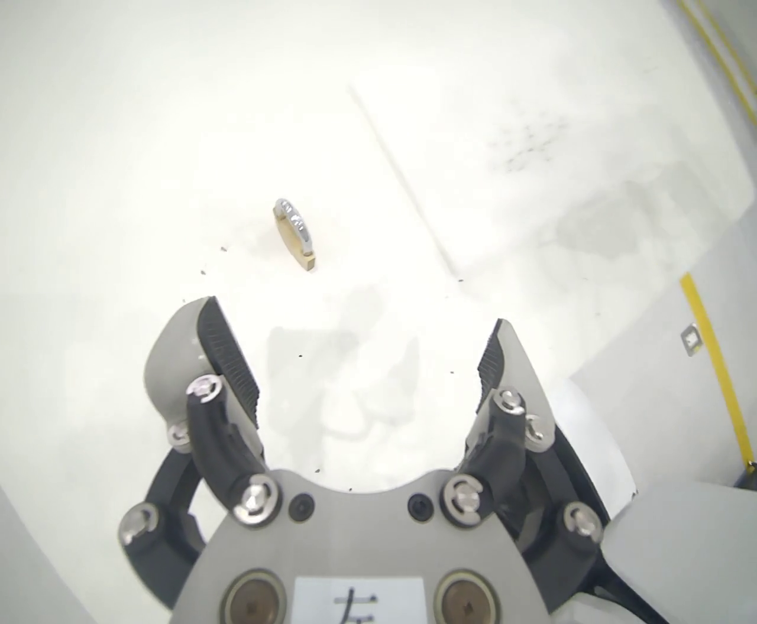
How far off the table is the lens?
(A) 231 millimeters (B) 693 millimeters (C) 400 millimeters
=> A
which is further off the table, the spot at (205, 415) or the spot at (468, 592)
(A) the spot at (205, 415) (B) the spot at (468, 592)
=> B
